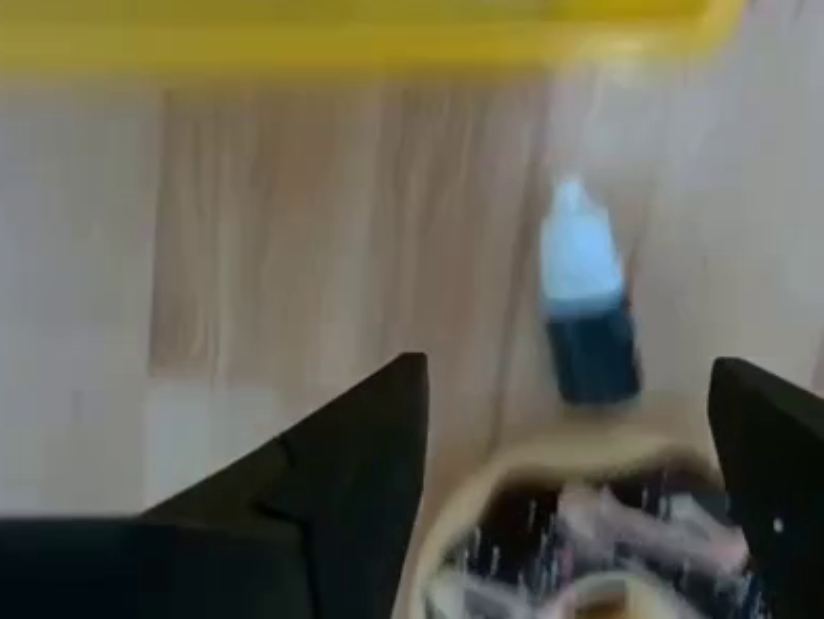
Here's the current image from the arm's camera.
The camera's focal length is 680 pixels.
1. Suppose you stand behind the camera facing the same way. Which shoulder, left or right, is the chocolate-iced doughnut closer to?
Right
2. Which of the image's two halves, left or right, should you print if you want the chocolate-iced doughnut out of the print?
Left
3. To centre the small dark bottle at (586, 317) in the photo, should the camera be panned left or right?
Right
